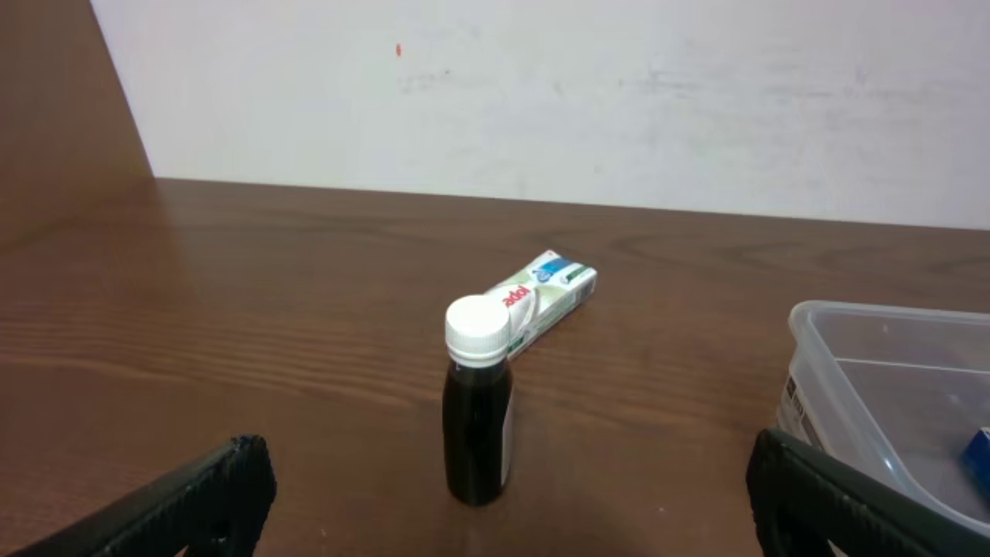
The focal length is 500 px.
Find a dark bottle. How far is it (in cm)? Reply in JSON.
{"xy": [480, 376], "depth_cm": 23.3}
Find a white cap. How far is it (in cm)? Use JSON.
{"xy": [475, 311], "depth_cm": 23.2}
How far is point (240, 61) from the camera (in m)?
0.577
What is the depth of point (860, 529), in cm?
6.7
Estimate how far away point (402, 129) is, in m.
0.594
